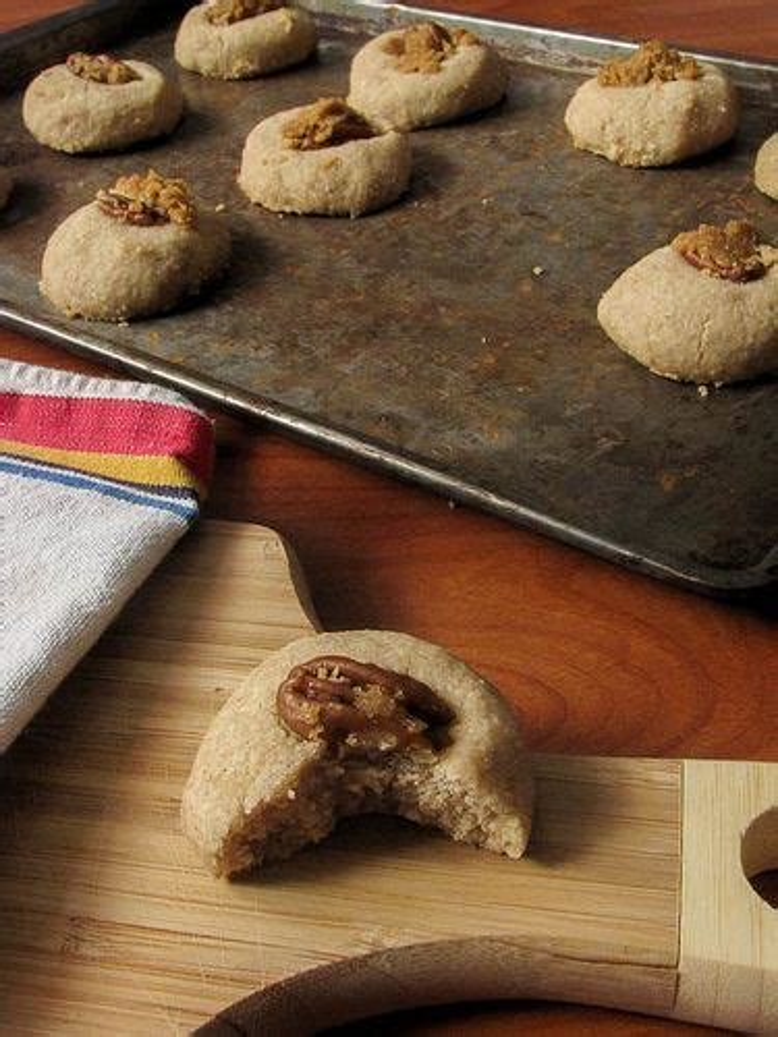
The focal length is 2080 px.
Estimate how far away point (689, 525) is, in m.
0.41
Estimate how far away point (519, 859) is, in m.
0.33
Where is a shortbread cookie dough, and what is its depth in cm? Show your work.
Location: (357, 751)
Endpoints: (191, 772), (519, 735)
Span in pixels = sqrt((519 - 191)^2 + (772 - 735)^2) = 330 px
True span: about 5.2 cm
Depth = focal length * true span / span in pixels = 2080 * 5.2 / 330 = 32.8 cm
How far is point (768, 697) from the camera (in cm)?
37.8
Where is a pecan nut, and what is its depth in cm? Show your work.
Location: (362, 708)
Endpoints: (279, 691), (449, 724)
Span in pixels = sqrt((449 - 279)^2 + (724 - 691)^2) = 173 px
True span: about 2.7 cm
Depth = focal length * true span / span in pixels = 2080 * 2.7 / 173 = 32.5 cm
